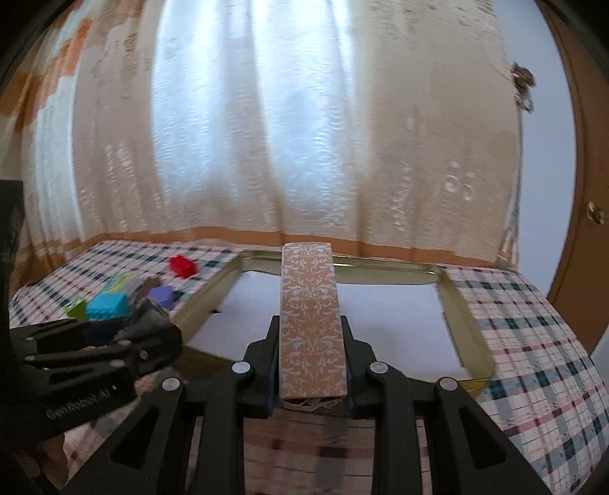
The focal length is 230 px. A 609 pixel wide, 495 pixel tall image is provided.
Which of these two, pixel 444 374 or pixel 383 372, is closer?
pixel 383 372

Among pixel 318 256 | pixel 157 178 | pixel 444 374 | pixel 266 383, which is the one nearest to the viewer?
pixel 266 383

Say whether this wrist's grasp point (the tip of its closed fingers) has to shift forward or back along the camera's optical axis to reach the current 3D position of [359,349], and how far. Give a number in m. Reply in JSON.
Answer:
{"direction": "back", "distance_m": 0.041}

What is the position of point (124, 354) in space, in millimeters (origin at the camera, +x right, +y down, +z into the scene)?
(-90, 45, 82)

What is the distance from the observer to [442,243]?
15.12 inches

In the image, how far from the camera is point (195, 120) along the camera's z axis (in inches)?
15.37

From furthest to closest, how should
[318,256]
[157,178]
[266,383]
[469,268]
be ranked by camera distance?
[157,178] → [469,268] → [318,256] → [266,383]

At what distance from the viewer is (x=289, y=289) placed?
10.2 cm

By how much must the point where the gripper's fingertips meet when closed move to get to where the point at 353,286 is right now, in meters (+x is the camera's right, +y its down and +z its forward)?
(0.062, -0.003, 0.191)

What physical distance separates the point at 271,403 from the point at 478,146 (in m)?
0.442

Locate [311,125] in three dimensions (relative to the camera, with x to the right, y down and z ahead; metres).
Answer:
(0.006, -0.223, 0.333)

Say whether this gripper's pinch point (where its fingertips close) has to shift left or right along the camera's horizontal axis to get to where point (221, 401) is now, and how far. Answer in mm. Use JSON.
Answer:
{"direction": "left", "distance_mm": 27}

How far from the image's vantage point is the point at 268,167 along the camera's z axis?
0.389 metres

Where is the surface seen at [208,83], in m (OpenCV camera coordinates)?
(-0.206, -0.371, 0.348)

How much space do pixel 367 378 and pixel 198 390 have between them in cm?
6.0

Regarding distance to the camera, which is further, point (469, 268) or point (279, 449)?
point (469, 268)

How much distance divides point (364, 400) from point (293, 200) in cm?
38.3

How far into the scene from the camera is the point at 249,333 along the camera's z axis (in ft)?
0.787

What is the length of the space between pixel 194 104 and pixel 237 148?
18.0cm

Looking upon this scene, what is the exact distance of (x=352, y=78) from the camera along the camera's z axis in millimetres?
295

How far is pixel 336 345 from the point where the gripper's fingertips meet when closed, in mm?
46

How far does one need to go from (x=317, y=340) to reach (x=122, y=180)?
0.658 m

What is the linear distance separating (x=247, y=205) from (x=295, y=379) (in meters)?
0.398

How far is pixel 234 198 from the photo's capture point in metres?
0.431

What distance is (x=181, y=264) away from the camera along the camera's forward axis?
36.5cm

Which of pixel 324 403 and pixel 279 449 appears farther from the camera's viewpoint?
pixel 279 449

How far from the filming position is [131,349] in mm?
88
